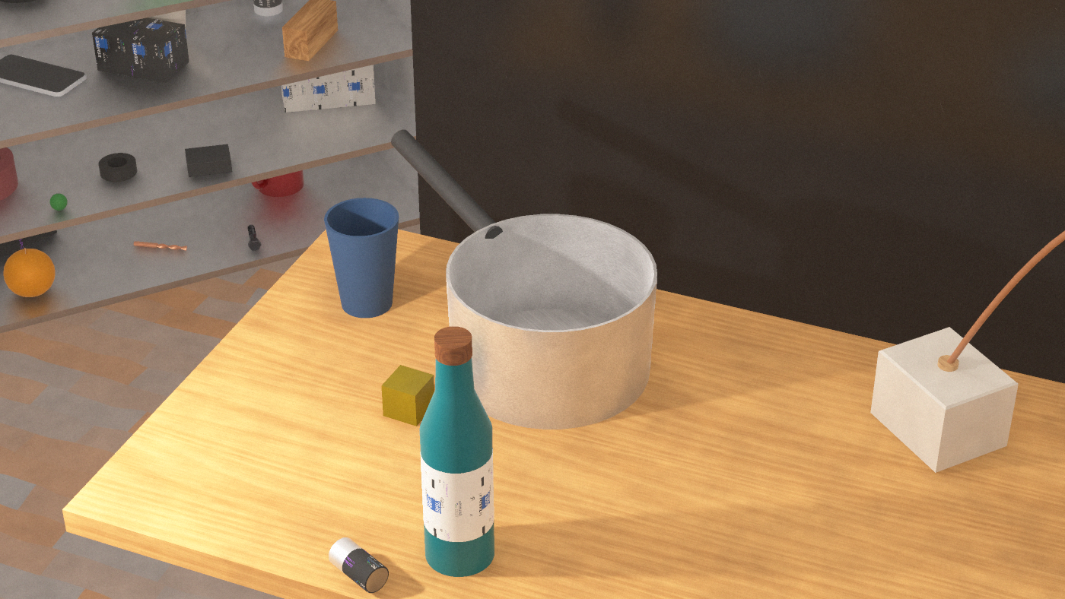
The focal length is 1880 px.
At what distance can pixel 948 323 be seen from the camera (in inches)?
82.54

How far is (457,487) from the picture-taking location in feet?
5.054

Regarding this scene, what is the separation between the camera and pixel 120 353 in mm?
2909

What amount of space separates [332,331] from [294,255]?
125.6 cm

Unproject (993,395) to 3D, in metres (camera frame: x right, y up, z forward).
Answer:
(0.414, -0.087, 1.687)

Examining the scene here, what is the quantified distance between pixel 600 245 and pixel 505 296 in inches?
4.47

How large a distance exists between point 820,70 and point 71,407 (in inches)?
52.87

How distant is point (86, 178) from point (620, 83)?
121.7 cm

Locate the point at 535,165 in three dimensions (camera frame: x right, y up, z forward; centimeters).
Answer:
(0.3, 15.8, 220.4)

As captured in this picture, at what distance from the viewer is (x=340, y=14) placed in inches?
122.87

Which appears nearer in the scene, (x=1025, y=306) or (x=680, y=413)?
(x=680, y=413)

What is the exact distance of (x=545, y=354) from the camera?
1.709m

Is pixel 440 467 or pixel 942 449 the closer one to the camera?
pixel 440 467

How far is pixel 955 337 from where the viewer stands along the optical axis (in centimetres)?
175.1

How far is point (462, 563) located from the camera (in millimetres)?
1589

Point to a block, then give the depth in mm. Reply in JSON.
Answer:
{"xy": [407, 394], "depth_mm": 1749}

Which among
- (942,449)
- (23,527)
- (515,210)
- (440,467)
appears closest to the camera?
(440,467)

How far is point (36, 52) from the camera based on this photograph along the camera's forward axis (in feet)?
9.877

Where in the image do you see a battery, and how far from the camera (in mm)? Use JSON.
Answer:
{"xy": [358, 565], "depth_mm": 1575}
